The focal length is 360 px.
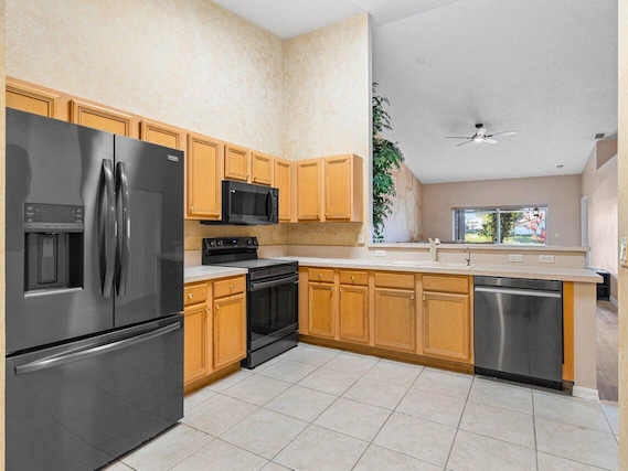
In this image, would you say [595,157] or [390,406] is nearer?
[390,406]

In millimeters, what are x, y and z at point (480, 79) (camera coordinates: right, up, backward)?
(2403, 2243, -5184)

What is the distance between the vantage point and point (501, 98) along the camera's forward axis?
18.6 feet

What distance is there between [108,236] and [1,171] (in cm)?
73

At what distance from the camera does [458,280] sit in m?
3.12

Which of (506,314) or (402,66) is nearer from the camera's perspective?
(506,314)

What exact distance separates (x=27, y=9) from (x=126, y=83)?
0.72 metres

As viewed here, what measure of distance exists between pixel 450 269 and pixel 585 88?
162 inches

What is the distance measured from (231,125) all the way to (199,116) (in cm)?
43

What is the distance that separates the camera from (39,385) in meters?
1.61

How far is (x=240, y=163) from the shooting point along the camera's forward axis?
141 inches

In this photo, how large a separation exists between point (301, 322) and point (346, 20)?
3.52 m

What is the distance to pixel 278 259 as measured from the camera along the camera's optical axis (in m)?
4.00

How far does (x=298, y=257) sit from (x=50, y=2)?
10.2 feet

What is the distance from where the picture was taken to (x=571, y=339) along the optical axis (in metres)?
2.72

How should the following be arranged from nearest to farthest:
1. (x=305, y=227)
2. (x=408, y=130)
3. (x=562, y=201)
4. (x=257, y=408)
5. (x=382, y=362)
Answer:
(x=257, y=408)
(x=382, y=362)
(x=305, y=227)
(x=408, y=130)
(x=562, y=201)

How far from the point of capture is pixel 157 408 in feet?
7.05

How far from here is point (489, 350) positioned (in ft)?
9.79

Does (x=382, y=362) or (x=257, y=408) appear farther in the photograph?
(x=382, y=362)

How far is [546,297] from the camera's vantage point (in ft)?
9.10

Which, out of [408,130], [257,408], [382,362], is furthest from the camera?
[408,130]

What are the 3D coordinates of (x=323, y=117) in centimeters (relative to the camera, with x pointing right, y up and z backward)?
(12, 144, -441)

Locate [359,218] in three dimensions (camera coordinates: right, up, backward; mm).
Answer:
(517, 189, -4113)
